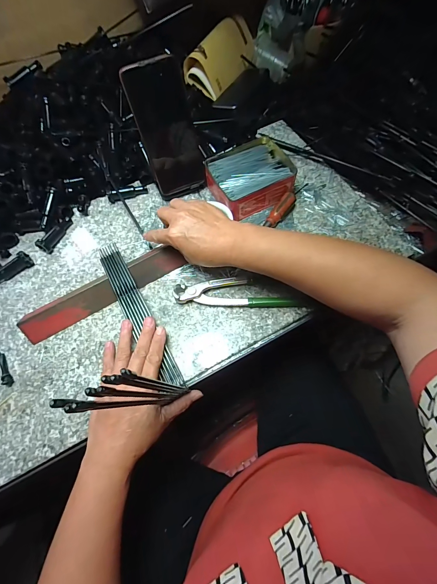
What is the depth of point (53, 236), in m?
0.44
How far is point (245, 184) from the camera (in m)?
0.43
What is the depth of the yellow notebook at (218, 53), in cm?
51.0
